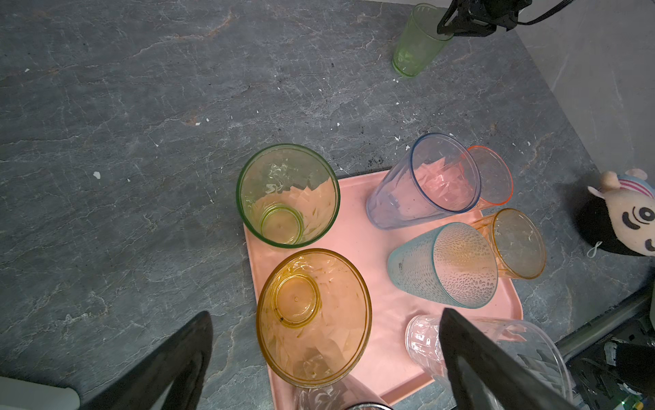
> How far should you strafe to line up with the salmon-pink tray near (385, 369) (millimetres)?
right: 76 millimetres
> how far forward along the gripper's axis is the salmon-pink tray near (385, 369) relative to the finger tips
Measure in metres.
0.104 metres
